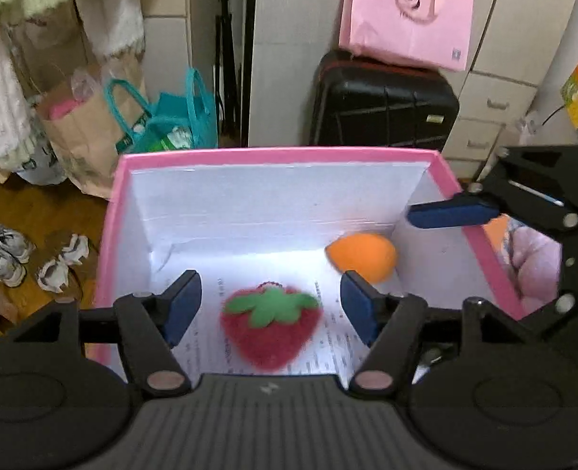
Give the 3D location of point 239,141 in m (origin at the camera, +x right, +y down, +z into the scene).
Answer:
(-0.156, -0.297, 1.095)

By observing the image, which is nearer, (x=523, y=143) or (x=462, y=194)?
(x=462, y=194)

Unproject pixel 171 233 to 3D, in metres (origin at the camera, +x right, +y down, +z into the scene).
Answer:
(-0.083, 0.000, 0.244)

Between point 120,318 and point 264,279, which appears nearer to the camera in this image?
point 120,318

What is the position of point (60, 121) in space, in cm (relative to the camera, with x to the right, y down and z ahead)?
(-53.0, -25.1, 66.9)

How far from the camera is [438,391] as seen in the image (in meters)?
0.06

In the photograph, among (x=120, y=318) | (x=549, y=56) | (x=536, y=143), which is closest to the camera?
(x=120, y=318)

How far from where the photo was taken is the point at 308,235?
273 millimetres

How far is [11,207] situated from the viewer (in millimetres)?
986

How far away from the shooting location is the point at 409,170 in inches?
9.01

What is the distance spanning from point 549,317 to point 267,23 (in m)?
0.89

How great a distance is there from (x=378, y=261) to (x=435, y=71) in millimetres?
758

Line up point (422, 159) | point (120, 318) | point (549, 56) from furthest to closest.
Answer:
point (549, 56) → point (422, 159) → point (120, 318)

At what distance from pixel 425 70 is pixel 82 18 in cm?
90.1

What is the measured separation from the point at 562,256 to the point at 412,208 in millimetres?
97

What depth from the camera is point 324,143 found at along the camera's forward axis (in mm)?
856

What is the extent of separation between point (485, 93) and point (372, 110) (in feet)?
1.76

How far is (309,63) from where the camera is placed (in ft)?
2.89

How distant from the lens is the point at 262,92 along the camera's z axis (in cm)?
94.9

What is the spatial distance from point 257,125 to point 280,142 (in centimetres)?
10.0

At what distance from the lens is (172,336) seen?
108 mm

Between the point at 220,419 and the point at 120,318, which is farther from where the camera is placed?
the point at 120,318

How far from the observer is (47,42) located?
78.3cm
